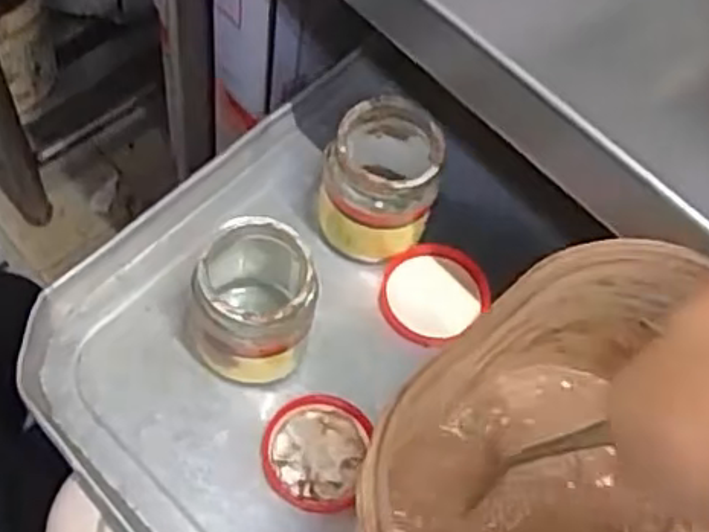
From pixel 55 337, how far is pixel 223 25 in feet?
1.640

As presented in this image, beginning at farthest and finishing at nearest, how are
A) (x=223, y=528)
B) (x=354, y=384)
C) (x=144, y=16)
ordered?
1. (x=144, y=16)
2. (x=354, y=384)
3. (x=223, y=528)

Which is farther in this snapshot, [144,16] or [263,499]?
[144,16]

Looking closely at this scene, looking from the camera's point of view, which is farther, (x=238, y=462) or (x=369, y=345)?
(x=369, y=345)

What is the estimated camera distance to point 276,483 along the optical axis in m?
0.465

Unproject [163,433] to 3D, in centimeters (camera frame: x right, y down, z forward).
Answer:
(-10.9, 9.6, 47.5)

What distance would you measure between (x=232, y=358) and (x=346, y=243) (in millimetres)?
108

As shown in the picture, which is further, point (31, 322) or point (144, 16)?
point (144, 16)

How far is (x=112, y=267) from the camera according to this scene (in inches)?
20.17

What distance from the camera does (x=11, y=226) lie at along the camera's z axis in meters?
1.248

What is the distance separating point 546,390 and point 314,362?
0.160 metres

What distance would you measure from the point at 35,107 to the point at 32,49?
0.087 meters

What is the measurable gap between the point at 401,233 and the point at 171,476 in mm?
199

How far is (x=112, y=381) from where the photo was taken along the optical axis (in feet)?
1.586

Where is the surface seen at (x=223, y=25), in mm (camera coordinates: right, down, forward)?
(-138, -250, 890)

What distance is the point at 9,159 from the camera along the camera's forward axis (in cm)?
115.3

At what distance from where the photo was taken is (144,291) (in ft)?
1.687

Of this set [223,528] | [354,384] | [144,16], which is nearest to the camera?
[223,528]

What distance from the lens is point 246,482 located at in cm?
46.9

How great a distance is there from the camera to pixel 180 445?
1.554 feet

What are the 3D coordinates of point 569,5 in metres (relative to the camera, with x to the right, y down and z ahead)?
(0.115, -0.141, 0.486)

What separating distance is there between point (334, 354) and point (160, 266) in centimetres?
12.1

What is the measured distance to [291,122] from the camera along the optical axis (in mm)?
573
